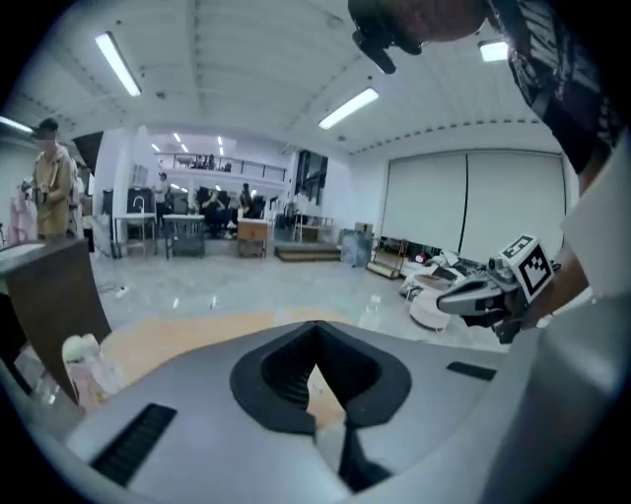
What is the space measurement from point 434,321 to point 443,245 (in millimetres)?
1825

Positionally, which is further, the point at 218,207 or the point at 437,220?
the point at 218,207

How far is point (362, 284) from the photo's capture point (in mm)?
2330

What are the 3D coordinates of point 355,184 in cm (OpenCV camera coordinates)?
(112.9, -183.1, 386.9)

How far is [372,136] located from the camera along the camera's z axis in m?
2.701

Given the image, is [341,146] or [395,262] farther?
[341,146]

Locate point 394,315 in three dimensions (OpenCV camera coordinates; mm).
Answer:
(922, 754, 1519)

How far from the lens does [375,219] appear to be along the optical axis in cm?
340.9

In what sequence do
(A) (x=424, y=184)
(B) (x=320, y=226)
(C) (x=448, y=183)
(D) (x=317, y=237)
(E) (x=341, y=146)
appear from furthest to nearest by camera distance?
(D) (x=317, y=237) > (B) (x=320, y=226) > (E) (x=341, y=146) > (A) (x=424, y=184) > (C) (x=448, y=183)

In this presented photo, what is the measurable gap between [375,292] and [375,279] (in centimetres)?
65.3

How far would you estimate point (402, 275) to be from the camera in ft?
9.309

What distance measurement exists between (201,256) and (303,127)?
3470 mm

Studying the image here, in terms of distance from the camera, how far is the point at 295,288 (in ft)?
6.368

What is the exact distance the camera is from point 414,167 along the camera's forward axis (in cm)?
263.3

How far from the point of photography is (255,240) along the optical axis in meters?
3.085

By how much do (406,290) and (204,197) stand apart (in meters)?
4.534

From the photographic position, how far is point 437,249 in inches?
97.77

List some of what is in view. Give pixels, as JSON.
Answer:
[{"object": "tabletop", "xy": [187, 330]}]
